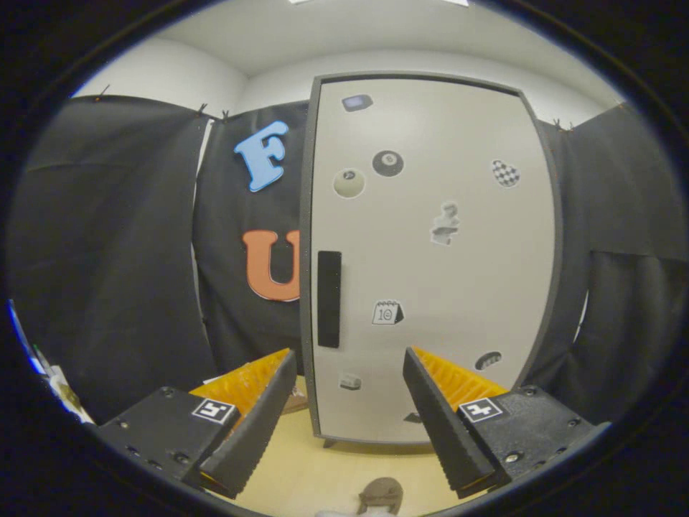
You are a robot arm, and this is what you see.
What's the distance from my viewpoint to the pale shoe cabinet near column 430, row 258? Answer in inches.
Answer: Roughly 12 inches
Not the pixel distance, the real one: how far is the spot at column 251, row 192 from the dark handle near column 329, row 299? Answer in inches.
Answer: Roughly 32 inches
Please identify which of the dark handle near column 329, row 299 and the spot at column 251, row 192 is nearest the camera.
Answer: The dark handle near column 329, row 299
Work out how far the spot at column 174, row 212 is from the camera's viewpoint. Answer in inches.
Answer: Roughly 32 inches
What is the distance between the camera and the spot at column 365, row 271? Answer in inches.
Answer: Roughly 13 inches
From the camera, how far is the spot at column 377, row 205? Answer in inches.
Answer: Roughly 12 inches
